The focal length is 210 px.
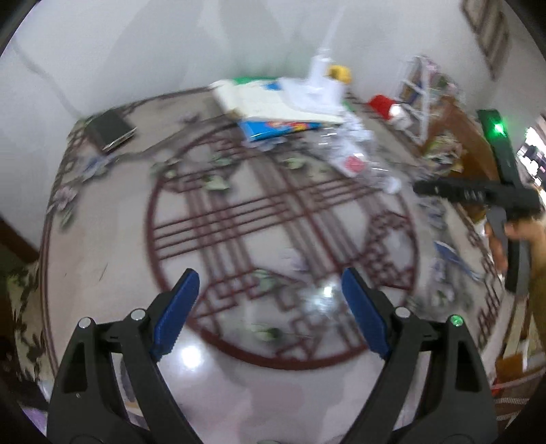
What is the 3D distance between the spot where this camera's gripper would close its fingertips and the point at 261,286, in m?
0.106

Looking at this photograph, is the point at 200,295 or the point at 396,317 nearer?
the point at 396,317

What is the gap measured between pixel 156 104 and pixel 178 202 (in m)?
0.324

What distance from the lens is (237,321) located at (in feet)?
0.653

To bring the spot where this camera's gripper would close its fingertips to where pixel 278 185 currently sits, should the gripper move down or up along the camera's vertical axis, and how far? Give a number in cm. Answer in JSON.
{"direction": "up", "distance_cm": 7.7}

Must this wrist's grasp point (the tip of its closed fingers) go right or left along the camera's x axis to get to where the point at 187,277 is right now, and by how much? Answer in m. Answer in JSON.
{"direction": "left", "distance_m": 0.045}

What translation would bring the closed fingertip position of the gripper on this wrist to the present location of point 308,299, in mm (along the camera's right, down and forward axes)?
(42, 62, 94)

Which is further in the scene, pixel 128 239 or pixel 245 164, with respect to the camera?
pixel 245 164

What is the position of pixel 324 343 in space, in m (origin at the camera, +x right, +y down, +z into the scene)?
(0.059, 0.144, 0.197)

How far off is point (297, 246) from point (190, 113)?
13.97 inches

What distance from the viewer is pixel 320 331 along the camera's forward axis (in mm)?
205

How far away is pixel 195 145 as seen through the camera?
0.336 meters

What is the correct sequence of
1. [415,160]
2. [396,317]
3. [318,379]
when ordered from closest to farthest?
1. [396,317]
2. [318,379]
3. [415,160]

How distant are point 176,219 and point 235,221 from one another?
0.079 metres

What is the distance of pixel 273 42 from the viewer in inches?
17.63

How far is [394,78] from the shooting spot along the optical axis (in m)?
0.708

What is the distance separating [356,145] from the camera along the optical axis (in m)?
0.315

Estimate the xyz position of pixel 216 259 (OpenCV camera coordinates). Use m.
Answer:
(-0.064, 0.052, 0.235)

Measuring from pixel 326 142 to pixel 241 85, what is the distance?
0.971 feet

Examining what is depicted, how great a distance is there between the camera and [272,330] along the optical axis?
199 millimetres

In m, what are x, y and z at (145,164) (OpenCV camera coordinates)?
(-0.208, -0.082, 0.295)

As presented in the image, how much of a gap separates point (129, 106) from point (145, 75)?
9.1 cm

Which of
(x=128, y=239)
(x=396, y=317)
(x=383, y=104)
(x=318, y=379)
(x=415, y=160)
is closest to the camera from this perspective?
(x=396, y=317)

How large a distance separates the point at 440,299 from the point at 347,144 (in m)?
0.304

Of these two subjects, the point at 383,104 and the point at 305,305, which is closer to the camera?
the point at 305,305

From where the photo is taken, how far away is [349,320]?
21.5 centimetres

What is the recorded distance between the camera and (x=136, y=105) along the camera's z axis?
1.314 feet
